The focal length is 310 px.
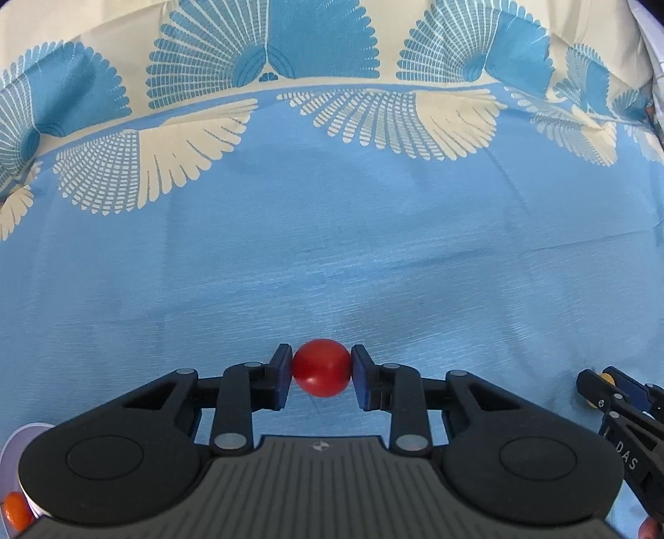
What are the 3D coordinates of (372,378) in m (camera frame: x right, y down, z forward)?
(0.017, 0.036, 0.105)

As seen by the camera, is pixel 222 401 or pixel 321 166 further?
pixel 321 166

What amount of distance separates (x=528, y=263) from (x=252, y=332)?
21.7cm

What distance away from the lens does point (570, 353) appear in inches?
6.86

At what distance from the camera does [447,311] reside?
7.63 inches

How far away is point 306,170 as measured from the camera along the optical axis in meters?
0.250

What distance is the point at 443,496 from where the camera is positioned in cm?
4.3

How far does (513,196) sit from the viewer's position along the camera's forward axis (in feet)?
0.787

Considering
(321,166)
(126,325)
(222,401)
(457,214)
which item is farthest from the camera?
(321,166)

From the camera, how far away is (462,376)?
0.093 meters

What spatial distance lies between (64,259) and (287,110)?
0.263 meters

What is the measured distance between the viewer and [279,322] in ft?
0.632

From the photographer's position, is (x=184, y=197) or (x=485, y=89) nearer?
(x=184, y=197)

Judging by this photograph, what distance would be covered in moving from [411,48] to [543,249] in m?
0.278

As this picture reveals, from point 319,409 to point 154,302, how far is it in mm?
136

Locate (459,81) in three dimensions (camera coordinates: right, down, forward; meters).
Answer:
(0.177, -0.256, 0.316)

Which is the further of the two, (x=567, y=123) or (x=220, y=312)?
(x=567, y=123)

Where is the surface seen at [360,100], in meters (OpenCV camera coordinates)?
(0.039, -0.189, 0.289)

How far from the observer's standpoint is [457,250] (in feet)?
0.704

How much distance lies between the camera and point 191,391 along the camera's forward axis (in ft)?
0.273

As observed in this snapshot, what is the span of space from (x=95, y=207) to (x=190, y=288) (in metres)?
0.152

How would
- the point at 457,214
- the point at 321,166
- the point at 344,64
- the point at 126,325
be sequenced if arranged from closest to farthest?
the point at 126,325
the point at 457,214
the point at 321,166
the point at 344,64

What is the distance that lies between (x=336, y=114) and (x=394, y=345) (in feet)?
0.745
